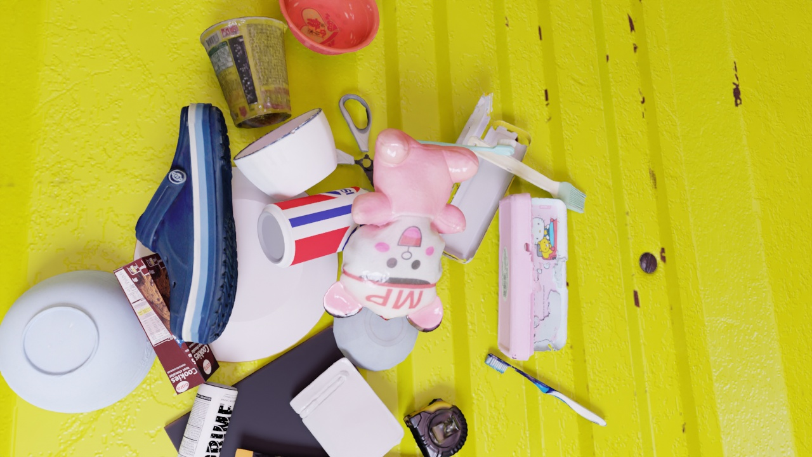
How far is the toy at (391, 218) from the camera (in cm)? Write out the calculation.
Opposite edges: (398, 129), (344, 318)
True size across the view ≈ 21.5 cm
Size in the image = √((398 - 344)² + (318 - 129)²) = 197 px
Focal length ≈ 580 px
Depth = focal length · true size / size in the image = 580 · 21.5 / 197 = 63.3 cm
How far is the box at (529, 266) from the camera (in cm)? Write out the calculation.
Opposite edges: (527, 194), (526, 360)
True size across the view ≈ 20.7 cm
Size in the image = √((527 - 526)² + (360 - 194)²) = 166 px
Depth = focal length · true size / size in the image = 580 · 20.7 / 166 = 72.3 cm
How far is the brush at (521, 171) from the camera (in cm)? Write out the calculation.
Opposite edges: (469, 138), (584, 205)
True size across the view ≈ 17.5 cm
Size in the image = √((584 - 469)² + (205 - 138)²) = 133 px
Depth = focal length · true size / size in the image = 580 · 17.5 / 133 = 76.3 cm
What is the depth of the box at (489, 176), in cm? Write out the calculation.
Opposite edges: (508, 123), (444, 253)
True size across the view ≈ 18.4 cm
Size in the image = √((508 - 444)² + (253 - 123)²) = 145 px
Depth = focal length · true size / size in the image = 580 · 18.4 / 145 = 73.6 cm
